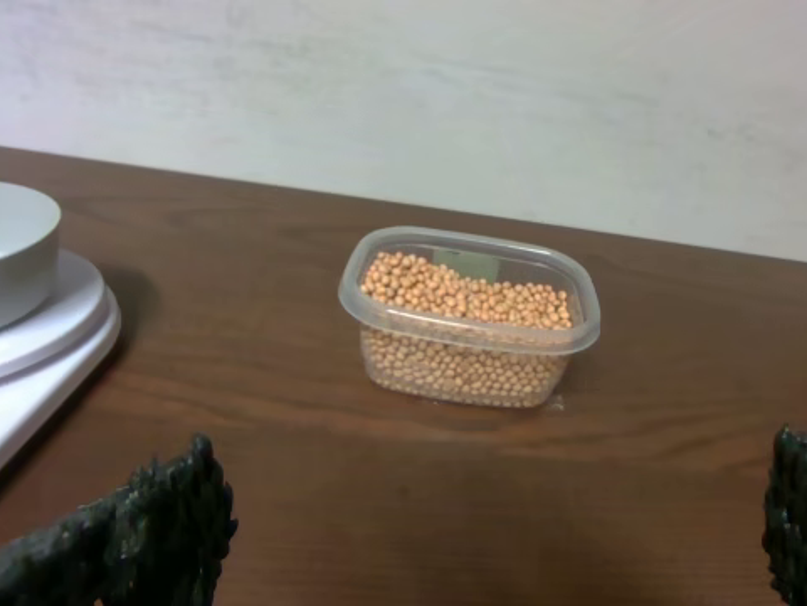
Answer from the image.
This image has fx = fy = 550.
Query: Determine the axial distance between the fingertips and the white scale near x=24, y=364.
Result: 0.163 meters
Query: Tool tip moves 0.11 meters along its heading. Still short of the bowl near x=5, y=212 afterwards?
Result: yes
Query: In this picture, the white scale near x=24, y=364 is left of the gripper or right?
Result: left
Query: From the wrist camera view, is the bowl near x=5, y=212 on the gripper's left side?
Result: yes
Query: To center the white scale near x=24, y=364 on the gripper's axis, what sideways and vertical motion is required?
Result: left 0.237 meters; down 0.073 meters
